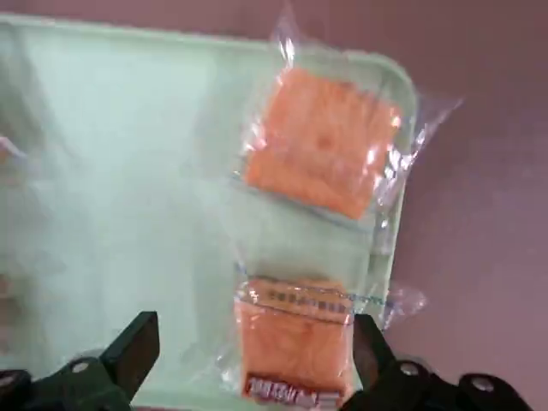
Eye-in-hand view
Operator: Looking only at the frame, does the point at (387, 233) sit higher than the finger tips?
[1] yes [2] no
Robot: 1
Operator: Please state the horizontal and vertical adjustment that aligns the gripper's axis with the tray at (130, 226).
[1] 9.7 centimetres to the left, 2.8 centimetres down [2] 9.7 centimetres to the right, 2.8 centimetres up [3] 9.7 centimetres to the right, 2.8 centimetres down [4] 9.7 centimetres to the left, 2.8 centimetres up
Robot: 4
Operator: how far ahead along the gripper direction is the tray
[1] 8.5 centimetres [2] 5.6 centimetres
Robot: 1
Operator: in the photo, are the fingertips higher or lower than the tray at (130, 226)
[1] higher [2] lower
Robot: 2
